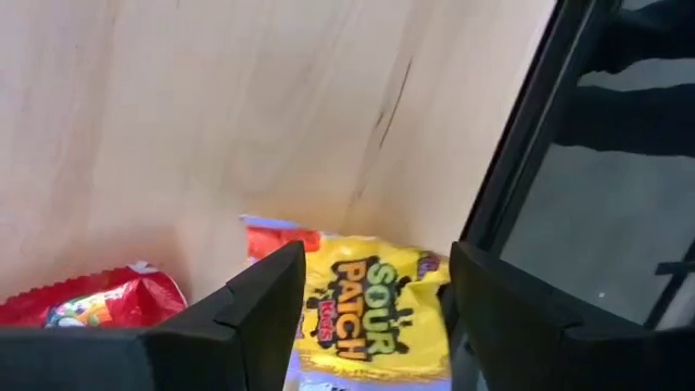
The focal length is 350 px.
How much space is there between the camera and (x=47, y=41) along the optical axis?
108mm

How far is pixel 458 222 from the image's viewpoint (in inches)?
6.17

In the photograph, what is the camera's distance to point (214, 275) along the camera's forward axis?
0.467 ft

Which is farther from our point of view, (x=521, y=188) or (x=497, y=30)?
(x=521, y=188)

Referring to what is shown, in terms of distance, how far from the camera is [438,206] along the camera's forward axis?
0.152 meters

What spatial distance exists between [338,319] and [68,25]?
134mm

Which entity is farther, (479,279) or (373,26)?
(373,26)

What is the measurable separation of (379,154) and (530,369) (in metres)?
0.091

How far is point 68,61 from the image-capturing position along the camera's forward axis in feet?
0.361

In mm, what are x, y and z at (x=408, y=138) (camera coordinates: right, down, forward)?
(24, -24, 140)

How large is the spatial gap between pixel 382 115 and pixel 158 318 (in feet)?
0.371

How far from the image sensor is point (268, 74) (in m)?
0.123

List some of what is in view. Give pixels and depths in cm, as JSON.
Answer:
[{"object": "black frame rail", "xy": [510, 196], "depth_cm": 15.6}, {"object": "yellow packet", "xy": [369, 310], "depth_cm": 13.9}, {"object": "red packet", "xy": [99, 302], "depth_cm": 12.2}]

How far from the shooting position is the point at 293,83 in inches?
4.94

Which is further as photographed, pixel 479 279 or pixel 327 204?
pixel 327 204

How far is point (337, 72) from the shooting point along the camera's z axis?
127 mm

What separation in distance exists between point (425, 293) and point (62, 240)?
0.138 meters

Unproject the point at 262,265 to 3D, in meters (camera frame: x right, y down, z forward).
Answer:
(-0.021, 0.016, 0.086)
